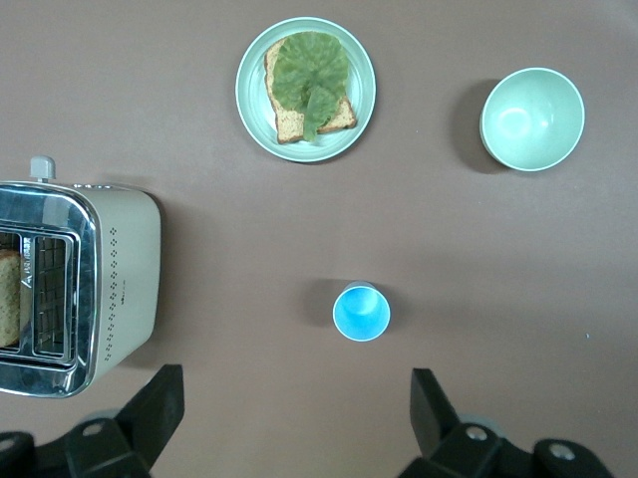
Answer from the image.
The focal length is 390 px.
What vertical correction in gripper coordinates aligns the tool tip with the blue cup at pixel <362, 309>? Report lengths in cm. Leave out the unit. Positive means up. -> -7.6
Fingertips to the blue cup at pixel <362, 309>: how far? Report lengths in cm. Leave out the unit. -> 43.4
